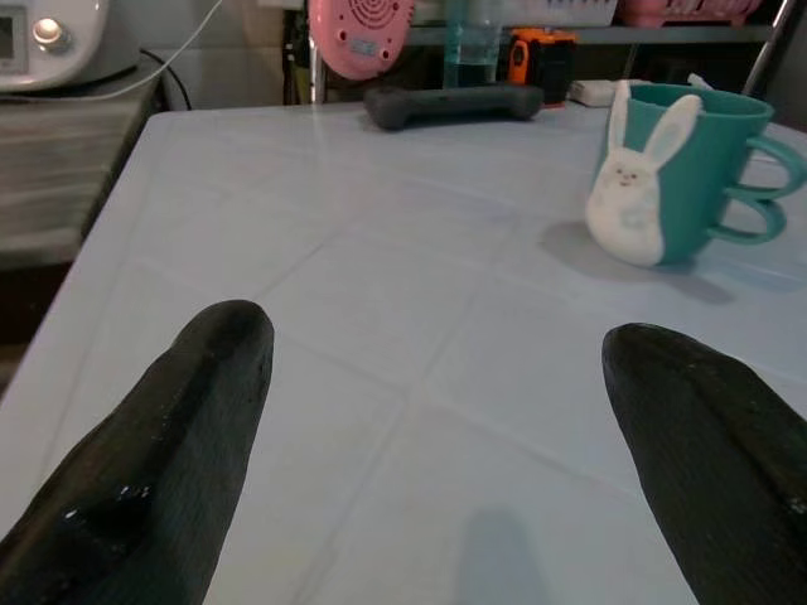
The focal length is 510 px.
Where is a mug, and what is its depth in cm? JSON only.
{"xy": [679, 145], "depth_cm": 25.2}
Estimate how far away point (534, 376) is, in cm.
22.3
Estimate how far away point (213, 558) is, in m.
0.073
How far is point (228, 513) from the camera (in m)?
0.079
